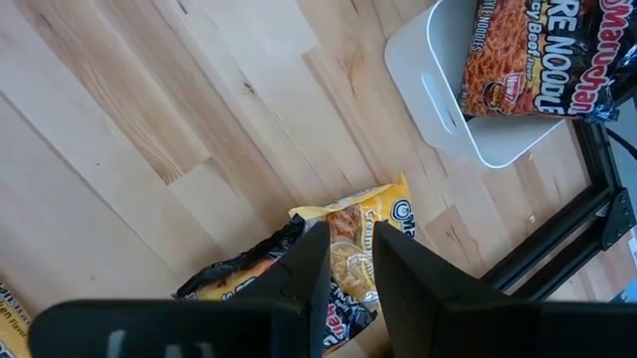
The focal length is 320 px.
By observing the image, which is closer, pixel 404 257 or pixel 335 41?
pixel 404 257

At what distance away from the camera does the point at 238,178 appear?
280 mm

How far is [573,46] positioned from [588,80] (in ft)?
0.09

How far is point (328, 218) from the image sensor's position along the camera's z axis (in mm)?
283

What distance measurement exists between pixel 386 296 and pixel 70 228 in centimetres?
26.6

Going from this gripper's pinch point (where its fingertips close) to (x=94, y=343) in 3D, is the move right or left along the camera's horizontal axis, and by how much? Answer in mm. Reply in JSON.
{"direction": "left", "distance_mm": 35}

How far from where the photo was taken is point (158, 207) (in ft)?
0.87

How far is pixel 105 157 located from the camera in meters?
0.25

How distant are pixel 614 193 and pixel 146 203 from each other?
52.9 cm

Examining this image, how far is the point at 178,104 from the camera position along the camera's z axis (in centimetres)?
25.5

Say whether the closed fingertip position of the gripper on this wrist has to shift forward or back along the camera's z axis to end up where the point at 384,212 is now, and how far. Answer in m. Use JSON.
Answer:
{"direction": "forward", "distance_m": 0.186}

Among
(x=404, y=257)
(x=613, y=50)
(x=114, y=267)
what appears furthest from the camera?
(x=114, y=267)

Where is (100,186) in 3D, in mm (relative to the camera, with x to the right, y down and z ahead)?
(-174, 4, 249)

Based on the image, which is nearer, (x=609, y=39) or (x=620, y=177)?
(x=609, y=39)

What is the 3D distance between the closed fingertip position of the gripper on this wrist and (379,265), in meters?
0.02

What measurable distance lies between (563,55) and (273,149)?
0.24m

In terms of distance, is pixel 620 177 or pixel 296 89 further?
pixel 620 177

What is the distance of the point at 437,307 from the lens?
61mm

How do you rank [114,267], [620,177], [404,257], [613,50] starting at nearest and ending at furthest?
[404,257] < [613,50] < [114,267] < [620,177]

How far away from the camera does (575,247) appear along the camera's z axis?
0.41m

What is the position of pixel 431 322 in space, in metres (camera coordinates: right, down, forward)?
(0.022, 0.029, 0.065)

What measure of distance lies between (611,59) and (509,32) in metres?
0.07

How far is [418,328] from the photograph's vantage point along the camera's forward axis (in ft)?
0.24

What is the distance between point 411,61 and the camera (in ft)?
0.84

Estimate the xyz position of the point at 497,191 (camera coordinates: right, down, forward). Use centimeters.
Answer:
(20.1, 1.2, 36.7)

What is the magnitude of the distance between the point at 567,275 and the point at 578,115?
0.820 ft

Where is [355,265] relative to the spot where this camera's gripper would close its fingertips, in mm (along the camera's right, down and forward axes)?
(20, 57, 182)
